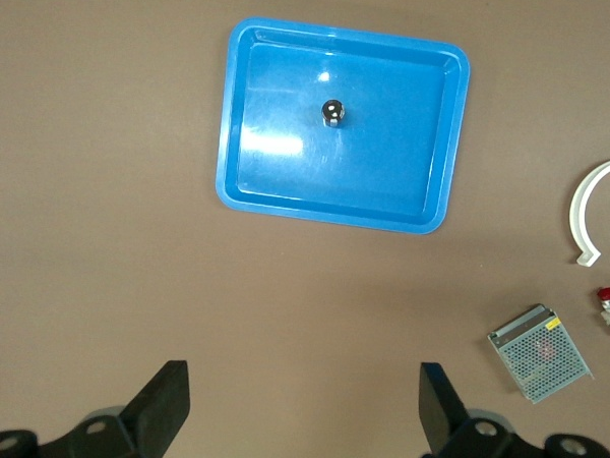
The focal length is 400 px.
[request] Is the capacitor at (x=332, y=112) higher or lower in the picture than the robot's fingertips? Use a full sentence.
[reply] In the picture, the capacitor at (x=332, y=112) appears higher than the robot's fingertips.
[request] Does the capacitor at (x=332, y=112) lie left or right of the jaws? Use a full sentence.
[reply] With the gripper as reference, the capacitor at (x=332, y=112) sits to the right.
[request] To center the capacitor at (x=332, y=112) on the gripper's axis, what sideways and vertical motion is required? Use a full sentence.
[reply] The alignment correction needed for the capacitor at (x=332, y=112) in the gripper frame is 1.5 cm to the right and 19.2 cm up.
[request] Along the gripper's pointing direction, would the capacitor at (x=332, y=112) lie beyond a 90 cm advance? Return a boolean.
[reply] false
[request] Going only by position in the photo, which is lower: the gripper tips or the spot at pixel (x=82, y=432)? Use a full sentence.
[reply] In the photo, the spot at pixel (x=82, y=432) appears lower than the gripper tips.
